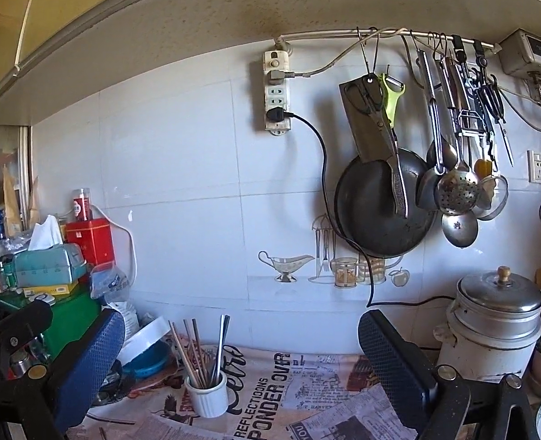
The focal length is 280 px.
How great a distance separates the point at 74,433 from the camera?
1.186 ft

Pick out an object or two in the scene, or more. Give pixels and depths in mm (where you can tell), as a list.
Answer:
- wall rail (330, 35): 510 mm
- rice cooker (491, 325)
- tissue box (44, 266): 556 mm
- newspaper-print cloth (284, 429): 461 mm
- small white ribbed cup (207, 396): 482 mm

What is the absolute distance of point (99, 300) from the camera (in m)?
0.58

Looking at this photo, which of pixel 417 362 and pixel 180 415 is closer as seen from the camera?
pixel 417 362

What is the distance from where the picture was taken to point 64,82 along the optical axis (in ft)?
1.80

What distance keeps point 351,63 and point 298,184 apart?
1.054ft

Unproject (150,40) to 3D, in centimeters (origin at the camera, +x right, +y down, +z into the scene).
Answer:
(-25.4, -41.1, 49.1)

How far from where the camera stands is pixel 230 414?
50.8 cm

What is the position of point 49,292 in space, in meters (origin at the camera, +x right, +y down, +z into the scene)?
(-0.594, 0.193, 0.565)

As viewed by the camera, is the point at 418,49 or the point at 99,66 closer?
the point at 418,49

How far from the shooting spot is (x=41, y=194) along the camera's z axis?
80.7 cm

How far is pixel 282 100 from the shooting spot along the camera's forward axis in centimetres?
57.5

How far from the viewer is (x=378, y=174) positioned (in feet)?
1.68

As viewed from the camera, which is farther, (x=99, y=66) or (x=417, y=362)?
(x=99, y=66)

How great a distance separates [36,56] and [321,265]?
82.9cm

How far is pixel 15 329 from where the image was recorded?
0.292 ft

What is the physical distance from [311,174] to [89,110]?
2.359 feet

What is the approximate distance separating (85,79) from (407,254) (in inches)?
37.71
